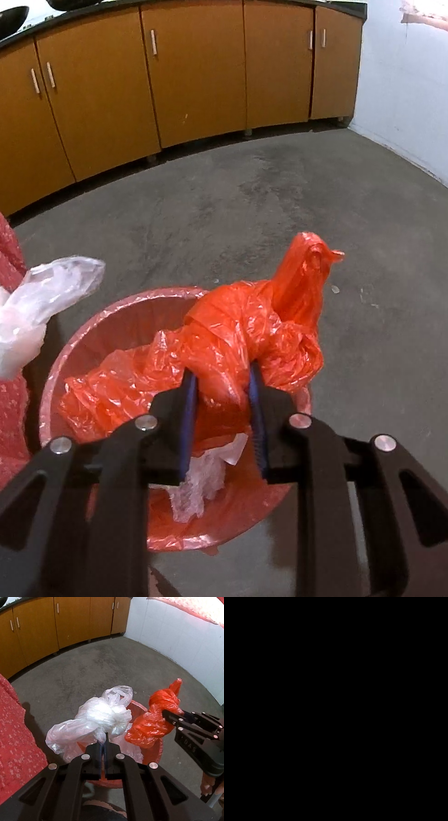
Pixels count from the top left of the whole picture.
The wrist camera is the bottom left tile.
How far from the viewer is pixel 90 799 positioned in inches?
14.45

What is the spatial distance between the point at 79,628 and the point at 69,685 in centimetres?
72.5

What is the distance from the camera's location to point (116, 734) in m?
0.13

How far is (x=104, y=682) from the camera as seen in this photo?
779 millimetres

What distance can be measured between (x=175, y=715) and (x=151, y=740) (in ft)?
0.19

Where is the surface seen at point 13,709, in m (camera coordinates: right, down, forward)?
(-0.406, 0.004, 0.297)

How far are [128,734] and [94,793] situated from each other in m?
0.45

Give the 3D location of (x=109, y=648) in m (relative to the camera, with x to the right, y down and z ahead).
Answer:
(-0.020, -0.712, 1.113)

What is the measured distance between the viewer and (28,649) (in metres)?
0.63

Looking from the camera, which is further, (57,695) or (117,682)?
(117,682)

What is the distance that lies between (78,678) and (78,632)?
2.102 ft

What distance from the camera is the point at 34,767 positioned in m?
0.18

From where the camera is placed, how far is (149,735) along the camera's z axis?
16.2 centimetres

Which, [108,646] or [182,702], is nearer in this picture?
[182,702]

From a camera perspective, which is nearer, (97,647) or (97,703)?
(97,703)

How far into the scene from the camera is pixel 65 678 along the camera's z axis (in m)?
0.75

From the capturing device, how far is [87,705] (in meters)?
0.11

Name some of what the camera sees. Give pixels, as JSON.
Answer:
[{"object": "clear bag", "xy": [97, 721]}]
